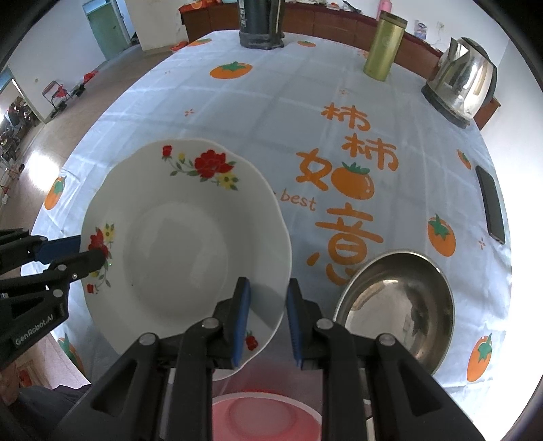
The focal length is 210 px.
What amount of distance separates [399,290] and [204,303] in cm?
16.8

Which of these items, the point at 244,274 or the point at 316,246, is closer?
the point at 244,274

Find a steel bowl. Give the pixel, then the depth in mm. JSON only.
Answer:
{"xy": [397, 305], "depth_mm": 162}

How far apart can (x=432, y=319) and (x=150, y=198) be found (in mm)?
272

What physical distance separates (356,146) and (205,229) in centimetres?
23.1

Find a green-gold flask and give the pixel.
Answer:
[383, 51]

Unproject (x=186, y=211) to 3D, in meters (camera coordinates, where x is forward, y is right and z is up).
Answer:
(0.148, -0.060, 0.016)

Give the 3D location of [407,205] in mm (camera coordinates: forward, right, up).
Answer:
(220, 182, 34)

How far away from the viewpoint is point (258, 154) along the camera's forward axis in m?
0.248

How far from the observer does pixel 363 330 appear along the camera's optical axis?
0.165 m

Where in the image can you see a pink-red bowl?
(265, 419)

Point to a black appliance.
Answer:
(259, 24)

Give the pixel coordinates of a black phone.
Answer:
(490,203)

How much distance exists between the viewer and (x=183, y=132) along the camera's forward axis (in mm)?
270

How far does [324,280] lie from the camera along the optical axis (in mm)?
194

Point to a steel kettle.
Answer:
(461, 88)

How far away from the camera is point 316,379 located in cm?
16.1

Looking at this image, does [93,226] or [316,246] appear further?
[316,246]

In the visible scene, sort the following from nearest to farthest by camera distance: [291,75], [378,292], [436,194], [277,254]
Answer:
[277,254] < [378,292] < [436,194] < [291,75]

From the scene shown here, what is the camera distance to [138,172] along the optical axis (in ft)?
0.450

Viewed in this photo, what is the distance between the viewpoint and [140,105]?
31.4cm

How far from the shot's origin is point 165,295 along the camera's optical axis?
0.143 m

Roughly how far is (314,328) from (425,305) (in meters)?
0.151
